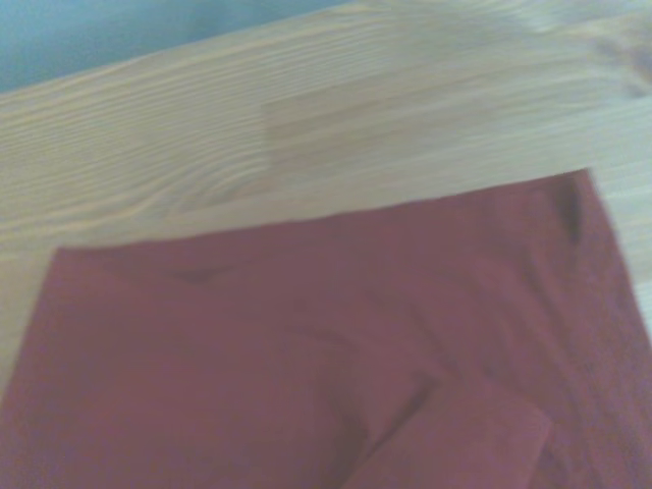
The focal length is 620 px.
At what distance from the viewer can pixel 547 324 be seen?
264mm

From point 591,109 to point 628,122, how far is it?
1.7cm

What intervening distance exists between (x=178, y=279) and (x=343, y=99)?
116mm

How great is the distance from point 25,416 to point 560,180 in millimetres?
259

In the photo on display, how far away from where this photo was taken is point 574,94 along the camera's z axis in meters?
0.290

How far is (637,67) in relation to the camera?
11.42 inches

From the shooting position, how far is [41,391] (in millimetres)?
282

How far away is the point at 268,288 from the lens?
281mm

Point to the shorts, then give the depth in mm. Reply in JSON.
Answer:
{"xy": [255, 347], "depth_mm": 276}

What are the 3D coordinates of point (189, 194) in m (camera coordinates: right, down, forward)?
(-0.064, -0.026, 0.300)

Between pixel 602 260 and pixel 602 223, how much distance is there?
16mm

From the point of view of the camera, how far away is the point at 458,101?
295mm

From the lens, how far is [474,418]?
25.2cm

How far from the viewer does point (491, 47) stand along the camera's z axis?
30.0 cm

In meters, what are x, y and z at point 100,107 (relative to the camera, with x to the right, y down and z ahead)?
(-0.113, -0.071, 0.319)
